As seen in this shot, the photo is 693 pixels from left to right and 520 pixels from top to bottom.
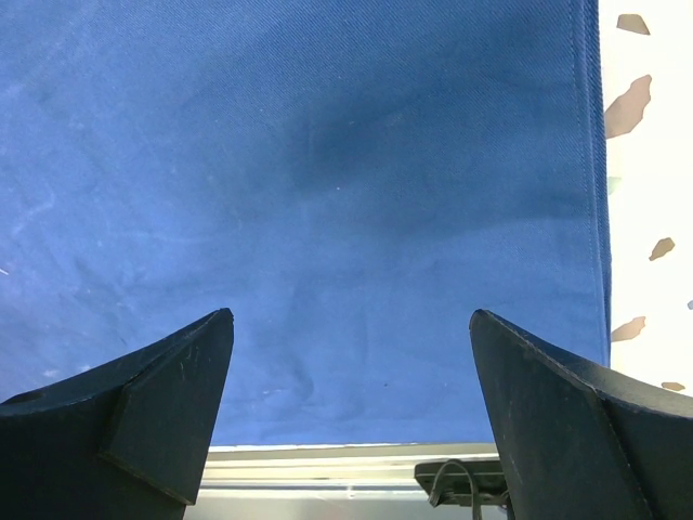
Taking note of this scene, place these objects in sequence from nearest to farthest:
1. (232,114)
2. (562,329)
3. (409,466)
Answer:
(232,114)
(562,329)
(409,466)

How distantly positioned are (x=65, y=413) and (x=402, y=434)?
27.9 centimetres

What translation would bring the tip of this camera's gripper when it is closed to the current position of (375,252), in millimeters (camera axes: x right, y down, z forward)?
(10, -24, 38)

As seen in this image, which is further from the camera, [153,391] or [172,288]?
[172,288]

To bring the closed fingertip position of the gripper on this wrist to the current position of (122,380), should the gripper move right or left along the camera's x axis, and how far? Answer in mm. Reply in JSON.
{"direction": "left", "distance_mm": 45}

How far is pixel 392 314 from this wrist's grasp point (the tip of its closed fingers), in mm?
73

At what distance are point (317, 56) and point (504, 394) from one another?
115mm

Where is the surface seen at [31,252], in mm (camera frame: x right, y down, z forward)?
(-164, -7, 213)

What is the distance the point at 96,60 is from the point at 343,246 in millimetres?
113

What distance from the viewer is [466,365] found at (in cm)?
24.3

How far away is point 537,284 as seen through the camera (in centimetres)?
18.8

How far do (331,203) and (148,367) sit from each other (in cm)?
9.8

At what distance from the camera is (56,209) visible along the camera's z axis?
19.3cm

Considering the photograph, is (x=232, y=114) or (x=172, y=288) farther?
(x=172, y=288)

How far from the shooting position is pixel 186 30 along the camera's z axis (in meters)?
0.134

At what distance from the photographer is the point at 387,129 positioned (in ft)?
0.478

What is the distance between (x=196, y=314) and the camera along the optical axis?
239 millimetres

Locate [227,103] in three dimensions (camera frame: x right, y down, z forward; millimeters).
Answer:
(-44, -57, 148)

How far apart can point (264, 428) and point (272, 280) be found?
187 mm

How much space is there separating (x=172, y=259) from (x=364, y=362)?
122 mm

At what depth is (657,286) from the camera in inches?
7.48

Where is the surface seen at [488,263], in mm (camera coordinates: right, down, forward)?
(58, -1, 184)

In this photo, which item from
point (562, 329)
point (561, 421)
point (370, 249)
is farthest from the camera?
point (562, 329)

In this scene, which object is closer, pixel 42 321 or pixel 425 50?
pixel 425 50

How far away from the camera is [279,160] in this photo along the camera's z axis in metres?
0.159

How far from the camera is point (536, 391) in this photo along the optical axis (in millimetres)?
95

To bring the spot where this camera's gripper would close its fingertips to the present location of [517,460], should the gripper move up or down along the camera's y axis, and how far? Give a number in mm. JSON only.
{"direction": "down", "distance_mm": 31}
